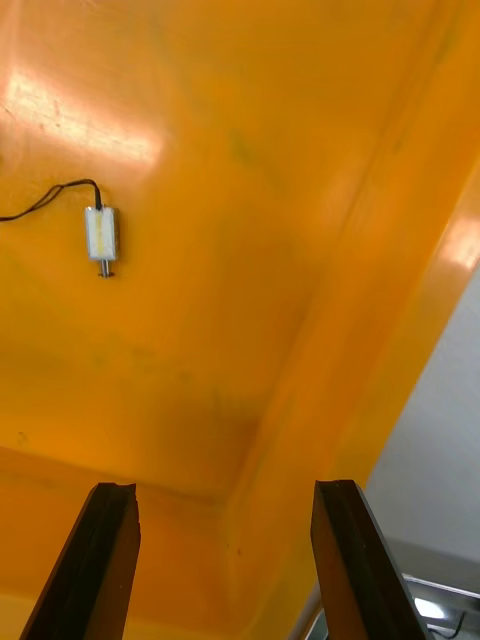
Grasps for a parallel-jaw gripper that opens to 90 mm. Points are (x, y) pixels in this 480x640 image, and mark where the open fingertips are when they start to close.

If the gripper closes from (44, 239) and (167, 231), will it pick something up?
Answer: Yes

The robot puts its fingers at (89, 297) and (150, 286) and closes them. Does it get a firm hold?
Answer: No

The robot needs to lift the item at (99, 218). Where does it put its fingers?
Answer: [[66, 234], [144, 233]]

